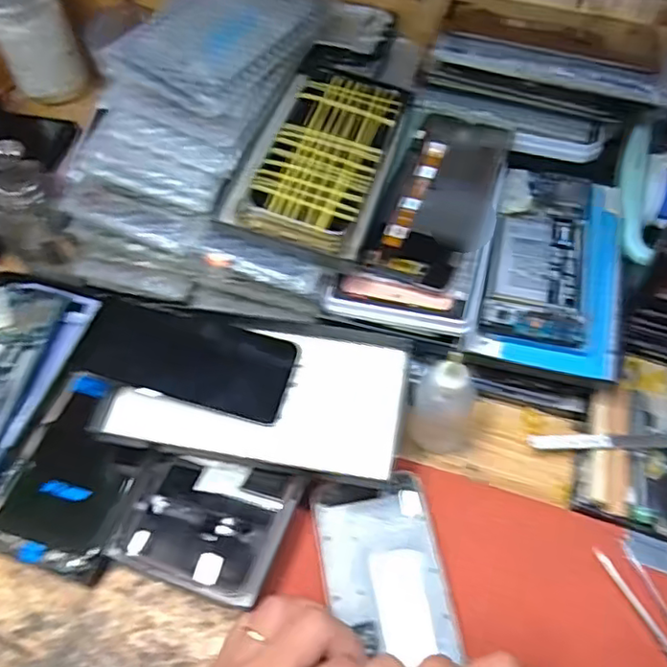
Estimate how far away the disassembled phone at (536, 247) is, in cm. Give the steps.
Opposite edges: (557, 174), (531, 340)
Physical size across the line of sight ~ 12.5 cm
Apparent size = sqrt((557 - 531)**2 + (340 - 174)**2) = 168 px
Focal length ~ 610 px
Depth = focal length * physical size / apparent size = 610 * 12.5 / 168 = 45.4 cm
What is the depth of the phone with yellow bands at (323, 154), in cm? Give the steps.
Opposite edges: (348, 75), (294, 244)
Physical size across the line of sight ~ 12.6 cm
Apparent size = sqrt((348 - 294)**2 + (244 - 75)**2) = 177 px
Depth = focal length * physical size / apparent size = 610 * 12.6 / 177 = 43.4 cm
